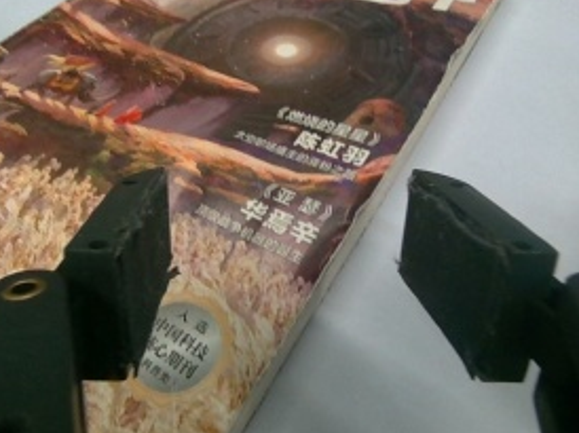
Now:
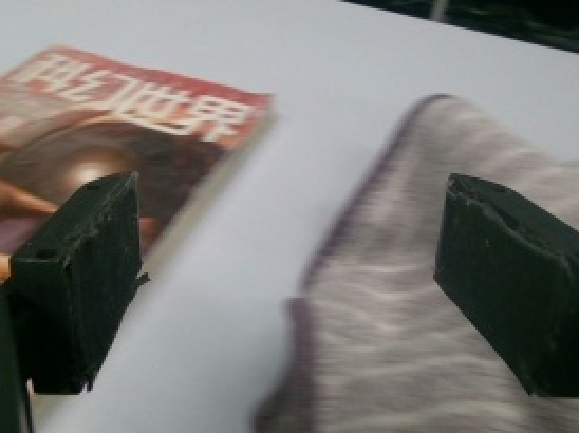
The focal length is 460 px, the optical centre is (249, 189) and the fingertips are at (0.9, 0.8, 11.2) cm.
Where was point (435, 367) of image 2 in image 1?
out of view
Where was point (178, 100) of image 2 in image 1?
out of view
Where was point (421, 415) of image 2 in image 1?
out of view
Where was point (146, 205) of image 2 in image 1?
[376, 85]
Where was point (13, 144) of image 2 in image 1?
[182, 16]
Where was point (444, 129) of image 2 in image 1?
out of view
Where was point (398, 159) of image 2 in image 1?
out of view
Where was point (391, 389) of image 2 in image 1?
out of view
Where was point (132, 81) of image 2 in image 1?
out of view
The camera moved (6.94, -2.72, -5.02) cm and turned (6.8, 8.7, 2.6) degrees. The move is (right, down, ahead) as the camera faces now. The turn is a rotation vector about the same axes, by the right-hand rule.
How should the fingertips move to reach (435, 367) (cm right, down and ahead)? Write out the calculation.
Same point in image 1: out of view, so can't triangulate
Depth ≈ 16.8 cm
Right of the camera = (x − centre x) × depth / focal length = (435 − 249) × 16.8 / 460 = 6.8 cm
Down from the camera = (y − centre y) × depth / focal length = (367 − 189) × 16.8 / 460 = 6.5 cm
From the fingertips = (right, down, depth) − fingertips = (6.8, 6.5, 16.8) − (0.9, 0.8, 11.2) = (5.9, 5.7, 5.6) cm
Is that point where the fingertips would close? no
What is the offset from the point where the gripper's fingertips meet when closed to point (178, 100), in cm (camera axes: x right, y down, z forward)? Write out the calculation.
Same point in image 1: out of view, so can't triangulate
Depth ≈ 29.0 cm
Right of the camera = (x − centre x) × depth / focal length = (178 − 249) × 29.0 / 460 = -4.5 cm
Down from the camera = (y − centre y) × depth / focal length = (100 − 189) × 29.0 / 460 = -5.6 cm
From the fingertips = (right, down, depth) − fingertips = (-4.5, -5.6, 29.0) − (0.9, 0.8, 11.2) = (-5.4, -6.4, 17.8) cm
Is that point where the fingertips would close? no
